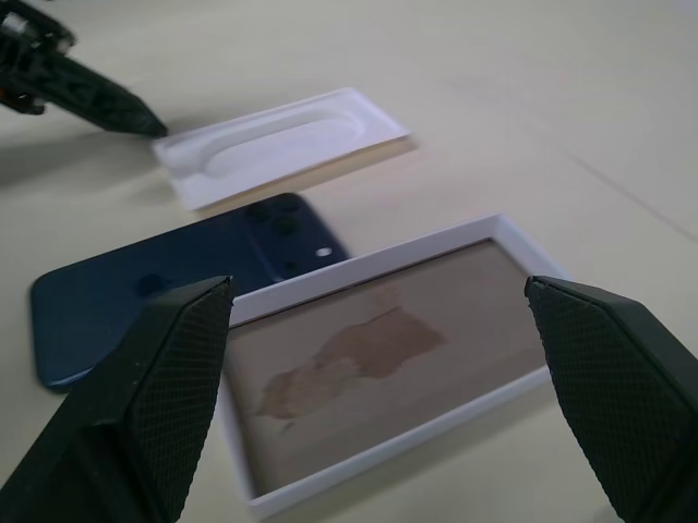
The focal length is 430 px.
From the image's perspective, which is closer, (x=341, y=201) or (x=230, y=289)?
(x=230, y=289)

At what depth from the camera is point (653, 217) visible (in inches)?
9.38

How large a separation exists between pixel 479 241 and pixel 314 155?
133mm

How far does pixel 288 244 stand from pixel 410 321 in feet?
0.261

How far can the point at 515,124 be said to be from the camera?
317mm

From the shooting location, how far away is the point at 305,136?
31.8cm

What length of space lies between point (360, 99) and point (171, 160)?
0.511 ft

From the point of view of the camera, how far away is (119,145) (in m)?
0.321

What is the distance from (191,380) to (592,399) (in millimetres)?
71

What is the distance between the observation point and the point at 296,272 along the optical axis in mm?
219

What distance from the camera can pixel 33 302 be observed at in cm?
21.5

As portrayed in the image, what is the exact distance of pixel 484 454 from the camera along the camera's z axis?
0.152 metres

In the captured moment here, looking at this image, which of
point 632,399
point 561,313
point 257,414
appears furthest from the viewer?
point 257,414

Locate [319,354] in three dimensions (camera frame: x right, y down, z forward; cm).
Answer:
(-1.1, 4.1, 19.0)

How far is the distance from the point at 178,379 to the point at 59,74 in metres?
0.270

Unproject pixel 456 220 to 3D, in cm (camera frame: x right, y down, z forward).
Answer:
(6.4, -2.3, 24.3)

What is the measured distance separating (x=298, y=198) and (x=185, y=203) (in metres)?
0.073

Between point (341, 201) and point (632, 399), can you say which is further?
point (341, 201)

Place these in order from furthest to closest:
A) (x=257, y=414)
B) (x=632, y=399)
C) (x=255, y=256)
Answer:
(x=255, y=256) → (x=257, y=414) → (x=632, y=399)

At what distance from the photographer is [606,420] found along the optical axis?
0.236 ft

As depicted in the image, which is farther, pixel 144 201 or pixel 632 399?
pixel 144 201

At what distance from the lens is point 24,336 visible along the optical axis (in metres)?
0.208

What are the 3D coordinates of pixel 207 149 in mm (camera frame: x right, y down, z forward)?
(-99, -81, 312)
